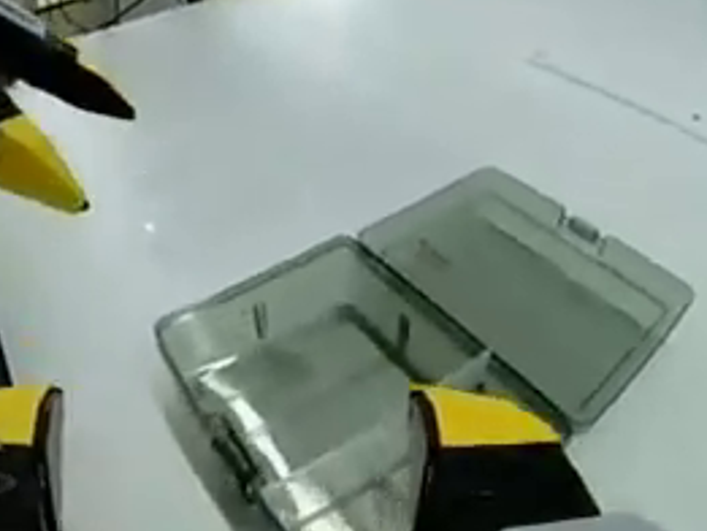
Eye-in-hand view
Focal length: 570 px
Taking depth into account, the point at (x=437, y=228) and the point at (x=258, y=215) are 133 millimetres apart.
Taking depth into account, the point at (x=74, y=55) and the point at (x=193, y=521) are 248 millimetres apart.
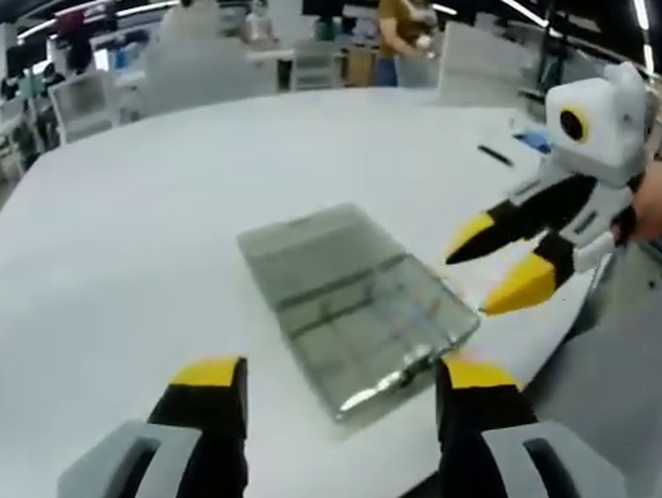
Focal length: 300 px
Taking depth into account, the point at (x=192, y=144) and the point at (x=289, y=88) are 2520 millimetres apart.
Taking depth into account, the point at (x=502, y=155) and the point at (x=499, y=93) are 845 millimetres apart.
